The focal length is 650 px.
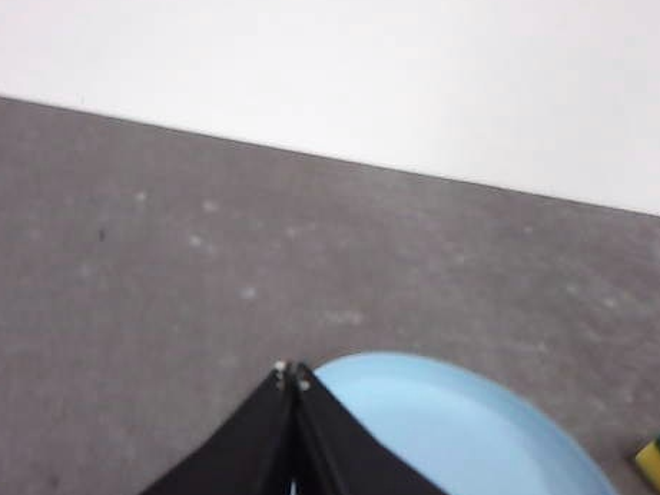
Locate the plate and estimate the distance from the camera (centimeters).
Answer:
(453, 432), 43.0 centimeters

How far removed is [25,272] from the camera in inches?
17.78

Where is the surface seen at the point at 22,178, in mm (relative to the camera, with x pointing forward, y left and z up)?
(573, 277, 63)

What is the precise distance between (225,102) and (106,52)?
0.146 meters

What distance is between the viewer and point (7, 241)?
1.574 feet

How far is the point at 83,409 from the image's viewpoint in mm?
358

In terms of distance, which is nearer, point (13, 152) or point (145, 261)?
point (145, 261)

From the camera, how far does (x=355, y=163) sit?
0.855 metres

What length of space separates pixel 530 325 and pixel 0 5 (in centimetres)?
63.2

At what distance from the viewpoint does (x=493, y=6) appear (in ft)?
2.605

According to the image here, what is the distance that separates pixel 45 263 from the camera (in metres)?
0.469

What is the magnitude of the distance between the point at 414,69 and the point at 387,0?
92mm

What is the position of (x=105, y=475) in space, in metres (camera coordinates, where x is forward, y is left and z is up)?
(0.325, 0.114, -0.116)

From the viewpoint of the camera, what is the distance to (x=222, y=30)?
74.4cm

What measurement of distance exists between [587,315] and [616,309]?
4.8 centimetres

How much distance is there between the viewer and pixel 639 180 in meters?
0.981

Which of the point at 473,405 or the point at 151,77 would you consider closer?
the point at 473,405

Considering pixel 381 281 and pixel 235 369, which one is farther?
pixel 381 281
